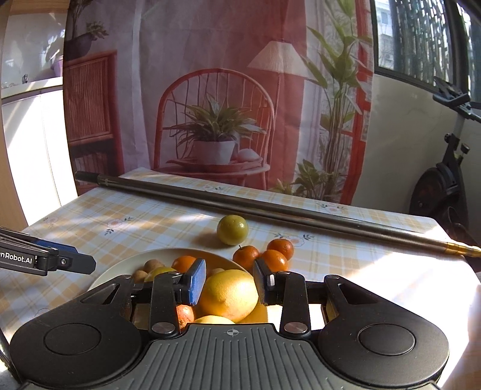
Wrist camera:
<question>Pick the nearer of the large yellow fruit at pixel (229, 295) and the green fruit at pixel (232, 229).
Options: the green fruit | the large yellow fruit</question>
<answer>the large yellow fruit</answer>
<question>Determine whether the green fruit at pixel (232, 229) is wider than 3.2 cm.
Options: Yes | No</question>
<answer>Yes</answer>
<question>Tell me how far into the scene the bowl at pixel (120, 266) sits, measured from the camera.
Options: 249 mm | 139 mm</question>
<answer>249 mm</answer>
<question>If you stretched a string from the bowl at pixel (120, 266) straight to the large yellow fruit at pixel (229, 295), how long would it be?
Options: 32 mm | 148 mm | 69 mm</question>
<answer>148 mm</answer>
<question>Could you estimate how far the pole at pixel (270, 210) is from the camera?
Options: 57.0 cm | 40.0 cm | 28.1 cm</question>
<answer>40.0 cm</answer>
